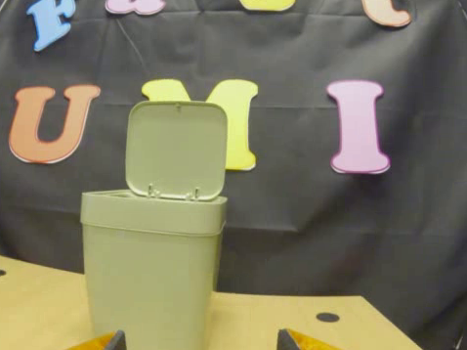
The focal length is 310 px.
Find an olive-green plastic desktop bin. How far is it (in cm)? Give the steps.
Pixel: (153, 222)
Edge pixels: (82, 224), (220, 238)
Size in pixels = sqrt((220 - 82)**2 + (238 - 224)**2) = 139 px
Real size ~ 18.8 cm
Distance = focal length * real size / size in pixels = 310 * 18.8 / 139 = 41.9 cm
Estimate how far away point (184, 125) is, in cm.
56.5
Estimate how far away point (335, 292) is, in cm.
80.6
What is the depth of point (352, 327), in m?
0.564
